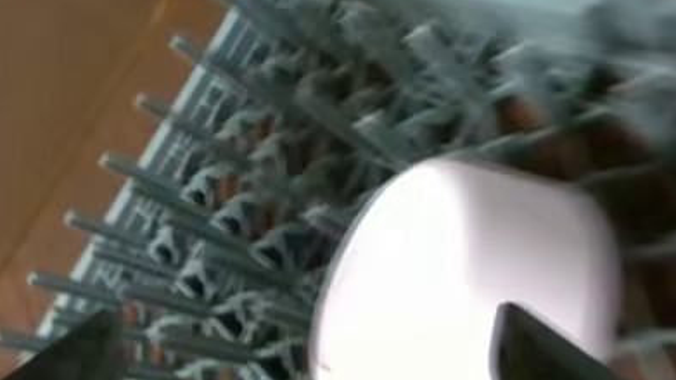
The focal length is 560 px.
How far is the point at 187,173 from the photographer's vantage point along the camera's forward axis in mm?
471

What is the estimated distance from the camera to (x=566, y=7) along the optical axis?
271mm

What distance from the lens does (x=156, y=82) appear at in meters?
0.598

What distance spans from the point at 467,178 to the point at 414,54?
158 millimetres

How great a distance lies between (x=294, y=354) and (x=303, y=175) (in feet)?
0.364

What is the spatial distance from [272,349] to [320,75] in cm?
19.0

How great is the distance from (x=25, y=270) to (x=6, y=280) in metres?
0.043

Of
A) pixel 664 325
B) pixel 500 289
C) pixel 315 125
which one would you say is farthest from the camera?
pixel 315 125

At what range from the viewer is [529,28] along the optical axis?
29.7cm

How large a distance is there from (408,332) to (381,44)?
197 mm

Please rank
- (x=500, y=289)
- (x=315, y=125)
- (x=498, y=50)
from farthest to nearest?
(x=315, y=125) > (x=498, y=50) > (x=500, y=289)

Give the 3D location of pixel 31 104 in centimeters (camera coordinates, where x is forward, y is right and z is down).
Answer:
(60.4, -34.6, -9.6)

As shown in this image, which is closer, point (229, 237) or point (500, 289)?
point (500, 289)

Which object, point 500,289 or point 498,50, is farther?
point 498,50

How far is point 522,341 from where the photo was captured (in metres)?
0.088

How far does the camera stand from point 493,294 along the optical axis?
19.5 cm

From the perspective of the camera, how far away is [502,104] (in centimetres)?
31.2

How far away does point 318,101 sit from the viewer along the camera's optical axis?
0.362 metres

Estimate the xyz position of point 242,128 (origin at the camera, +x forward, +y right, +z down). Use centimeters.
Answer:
(43.3, -7.5, -4.8)

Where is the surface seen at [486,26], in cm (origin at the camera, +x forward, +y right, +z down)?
(32.1, 8.5, -9.4)

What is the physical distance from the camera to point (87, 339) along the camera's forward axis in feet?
0.265

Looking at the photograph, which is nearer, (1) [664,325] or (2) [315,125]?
(1) [664,325]

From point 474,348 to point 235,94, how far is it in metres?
0.312
